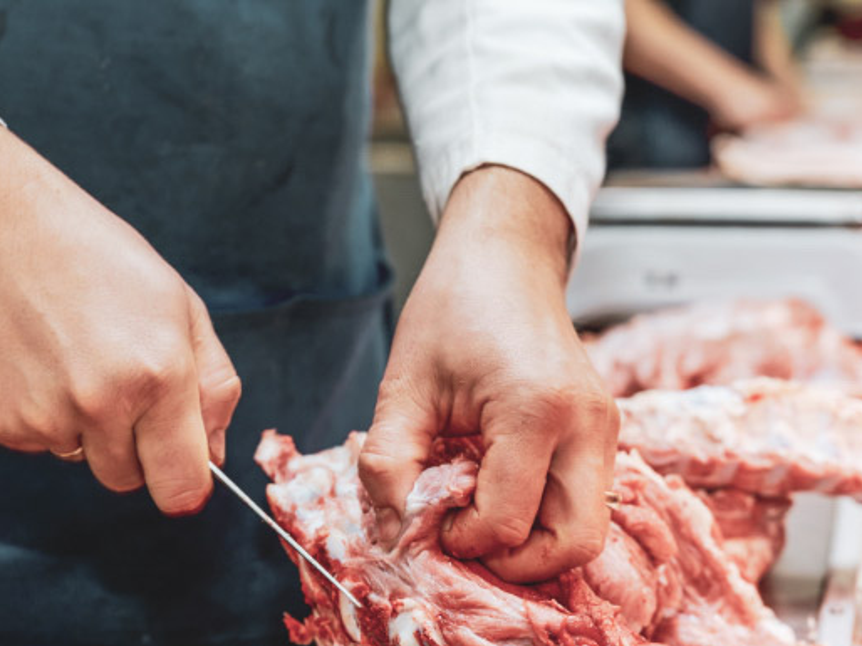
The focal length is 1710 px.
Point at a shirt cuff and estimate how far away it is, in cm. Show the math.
Location: (512, 158)
Endpoints: (418, 158), (587, 182)
Size in pixels = √((587 - 418)² + (182 - 158)²) = 171 px
Physical size ≈ 9.7 cm
Distance from the camera = focal length × physical size / size in pixels = 1710 × 9.7 / 171 = 97.0 cm
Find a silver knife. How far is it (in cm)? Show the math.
Location: (279, 531)
Endpoints: (208, 463), (359, 604)
Size in pixels = √((359 - 208)² + (604 - 463)²) = 207 px
Physical size ≈ 10.1 cm
Distance from the camera = focal length × physical size / size in pixels = 1710 × 10.1 / 207 = 83.4 cm
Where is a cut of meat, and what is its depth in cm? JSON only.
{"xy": [482, 641], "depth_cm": 84.3}
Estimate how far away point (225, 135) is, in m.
1.007
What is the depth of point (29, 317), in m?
0.785
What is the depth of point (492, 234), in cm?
91.0
